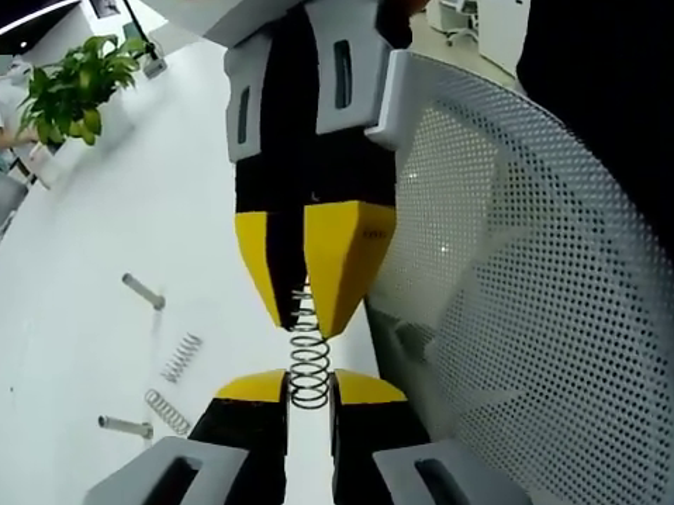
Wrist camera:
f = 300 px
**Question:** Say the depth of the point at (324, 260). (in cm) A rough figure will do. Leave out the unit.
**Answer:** 9

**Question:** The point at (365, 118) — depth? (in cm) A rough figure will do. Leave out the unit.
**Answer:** 8

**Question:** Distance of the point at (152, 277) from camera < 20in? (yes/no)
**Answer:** yes

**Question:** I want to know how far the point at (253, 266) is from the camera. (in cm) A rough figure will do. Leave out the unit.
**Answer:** 11

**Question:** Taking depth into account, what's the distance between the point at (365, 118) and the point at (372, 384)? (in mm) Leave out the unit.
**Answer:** 87

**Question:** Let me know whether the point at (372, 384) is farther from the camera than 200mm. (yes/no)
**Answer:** no

